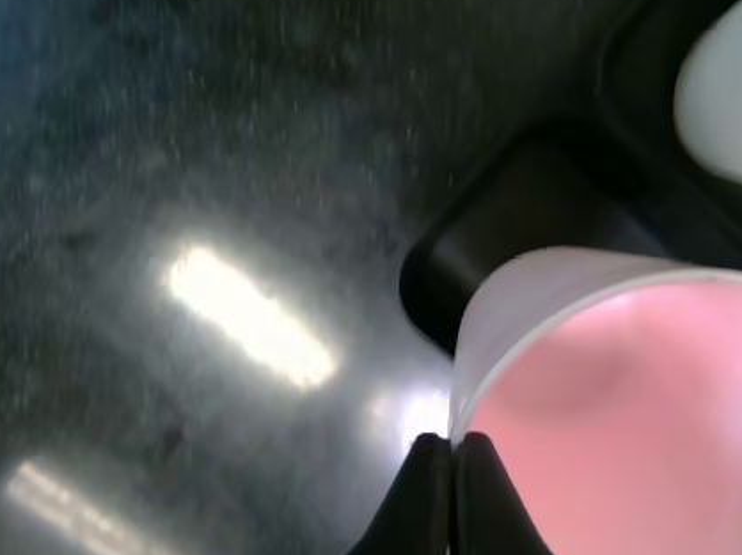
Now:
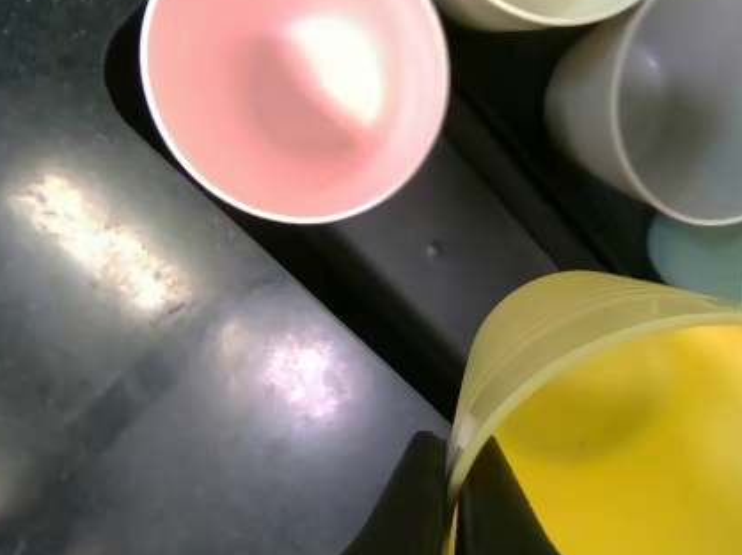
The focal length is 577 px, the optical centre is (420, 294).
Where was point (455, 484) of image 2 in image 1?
on the gripper
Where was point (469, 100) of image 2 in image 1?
[729, 245]
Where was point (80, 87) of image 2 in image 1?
[346, 280]
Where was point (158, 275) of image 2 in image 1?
hidden
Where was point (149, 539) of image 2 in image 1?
out of view
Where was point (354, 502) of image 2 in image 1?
out of view
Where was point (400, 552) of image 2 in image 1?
on the gripper
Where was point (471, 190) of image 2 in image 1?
hidden
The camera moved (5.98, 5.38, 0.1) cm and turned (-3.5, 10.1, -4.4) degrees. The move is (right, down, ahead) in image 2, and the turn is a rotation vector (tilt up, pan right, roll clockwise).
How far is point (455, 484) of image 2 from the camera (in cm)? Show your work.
Same point in image 1: it moves with the camera, so can't triangulate
Depth by eye: about 7.7 cm
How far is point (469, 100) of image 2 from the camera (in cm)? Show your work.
Same point in image 1: (729, 245)
Lens distortion: small
Without the rotation = (729, 245) rotated by (3.5, -10.1, 4.4) degrees = (613, 233)
Disparity in x = 613 - 469 = 144 px
Pixels from centre = 613 - 420 = 193 px
Depth = (focal length * move right - pixels from centre * move ahead) / disparity = (577 * 5.98 - 193 * 0.1) / 144 = (3450.46 - 19.3) / 144 = 3431.16 / 144 = 23.8 cm
